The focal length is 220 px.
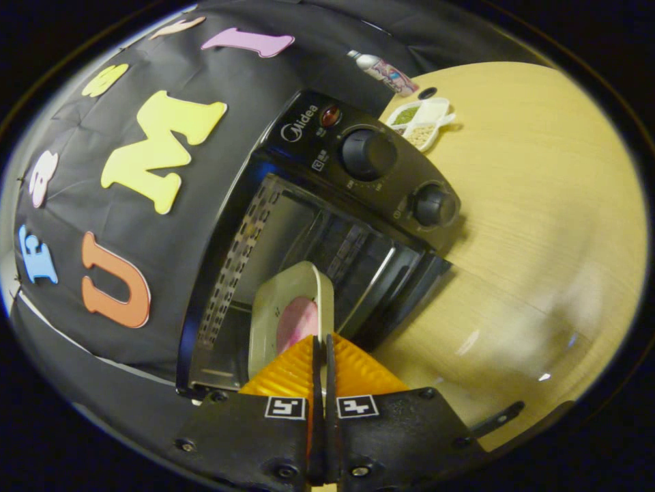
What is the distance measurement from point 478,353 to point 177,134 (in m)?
0.709

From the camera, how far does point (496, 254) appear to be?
0.152 metres

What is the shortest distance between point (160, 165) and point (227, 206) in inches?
20.05

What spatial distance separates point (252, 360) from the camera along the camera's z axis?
20.5cm

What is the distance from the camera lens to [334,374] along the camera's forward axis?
0.088 metres

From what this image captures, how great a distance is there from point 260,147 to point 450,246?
0.200 meters

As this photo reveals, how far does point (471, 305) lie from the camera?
151mm

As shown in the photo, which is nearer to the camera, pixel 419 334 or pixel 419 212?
pixel 419 212

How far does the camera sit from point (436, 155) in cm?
26.0

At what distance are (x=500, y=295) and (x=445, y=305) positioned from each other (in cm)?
5.6

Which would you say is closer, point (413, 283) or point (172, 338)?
point (413, 283)

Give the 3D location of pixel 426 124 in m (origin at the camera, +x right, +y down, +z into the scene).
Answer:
(0.165, -0.226, 0.276)

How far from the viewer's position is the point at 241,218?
114 mm

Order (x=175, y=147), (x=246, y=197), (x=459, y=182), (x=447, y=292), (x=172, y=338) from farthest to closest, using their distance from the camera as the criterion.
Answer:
(x=172, y=338) > (x=175, y=147) > (x=459, y=182) > (x=447, y=292) > (x=246, y=197)

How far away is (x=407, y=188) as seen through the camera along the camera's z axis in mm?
138

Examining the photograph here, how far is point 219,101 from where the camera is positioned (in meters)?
0.384

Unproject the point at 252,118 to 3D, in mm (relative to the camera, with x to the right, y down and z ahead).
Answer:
(-184, -364, 431)

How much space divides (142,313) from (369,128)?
0.765 meters

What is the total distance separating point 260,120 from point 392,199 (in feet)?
1.597

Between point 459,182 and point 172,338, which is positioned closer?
point 459,182

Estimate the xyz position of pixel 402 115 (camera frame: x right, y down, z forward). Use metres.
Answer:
(0.155, -0.298, 0.345)

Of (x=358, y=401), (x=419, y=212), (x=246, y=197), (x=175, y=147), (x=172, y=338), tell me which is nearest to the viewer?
(x=358, y=401)

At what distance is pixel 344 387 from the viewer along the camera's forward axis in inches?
3.03
